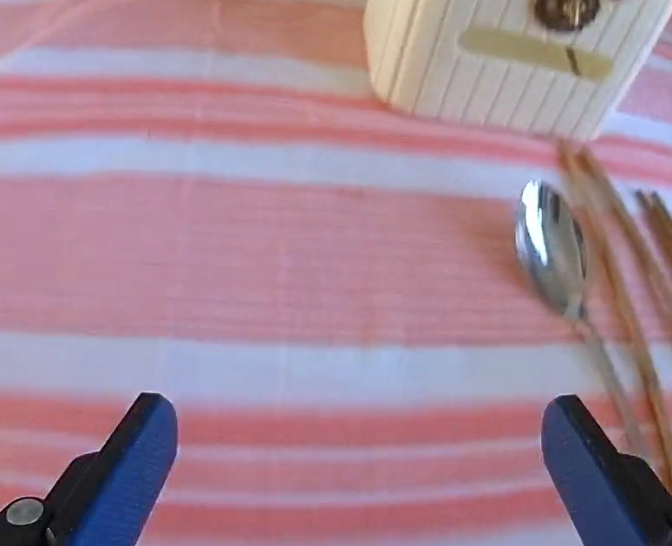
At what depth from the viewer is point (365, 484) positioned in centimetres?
17.7

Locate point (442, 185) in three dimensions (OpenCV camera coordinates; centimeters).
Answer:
(5.4, -4.4, 26.5)

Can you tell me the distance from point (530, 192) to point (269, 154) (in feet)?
0.420

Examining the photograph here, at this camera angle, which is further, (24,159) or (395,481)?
(24,159)

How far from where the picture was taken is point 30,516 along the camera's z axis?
0.224ft

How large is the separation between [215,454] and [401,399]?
7.2 cm

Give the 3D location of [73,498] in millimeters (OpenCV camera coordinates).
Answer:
(-43, 37, 74)

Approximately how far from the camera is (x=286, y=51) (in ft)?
1.016

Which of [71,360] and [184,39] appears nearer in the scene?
[71,360]

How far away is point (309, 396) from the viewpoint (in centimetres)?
19.3

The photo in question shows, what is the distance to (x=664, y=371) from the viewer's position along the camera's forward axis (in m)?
0.221

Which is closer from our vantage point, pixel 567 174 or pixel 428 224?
pixel 428 224

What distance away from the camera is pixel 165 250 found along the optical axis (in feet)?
0.718

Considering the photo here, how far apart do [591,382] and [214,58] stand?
26.9cm

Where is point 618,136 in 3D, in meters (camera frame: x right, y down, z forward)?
(0.194, -0.093, 0.323)

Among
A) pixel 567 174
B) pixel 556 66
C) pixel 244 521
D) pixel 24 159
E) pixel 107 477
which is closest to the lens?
pixel 107 477

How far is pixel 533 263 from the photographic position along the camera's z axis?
23.3cm

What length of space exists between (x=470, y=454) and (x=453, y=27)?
200mm

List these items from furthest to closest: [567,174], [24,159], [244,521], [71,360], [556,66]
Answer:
[567,174] → [556,66] → [24,159] → [71,360] → [244,521]

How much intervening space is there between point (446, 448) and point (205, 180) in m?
0.158

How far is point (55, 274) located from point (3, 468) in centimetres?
8.4

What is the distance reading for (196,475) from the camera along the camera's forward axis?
170mm

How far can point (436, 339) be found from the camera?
0.214 meters
